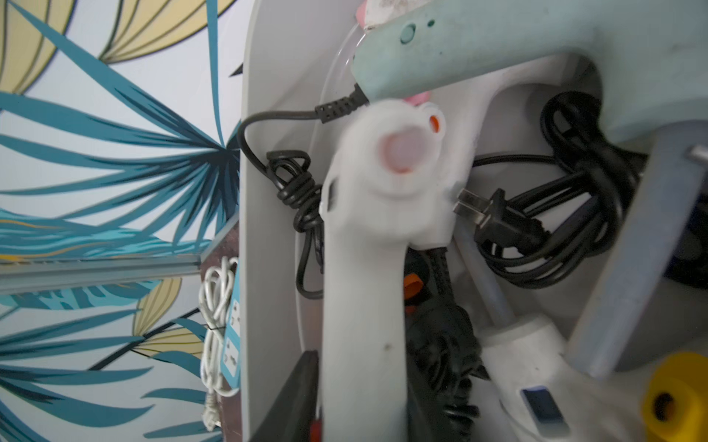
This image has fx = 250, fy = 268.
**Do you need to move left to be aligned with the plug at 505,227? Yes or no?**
No

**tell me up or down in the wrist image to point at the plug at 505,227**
Up

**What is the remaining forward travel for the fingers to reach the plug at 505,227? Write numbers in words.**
Four centimetres

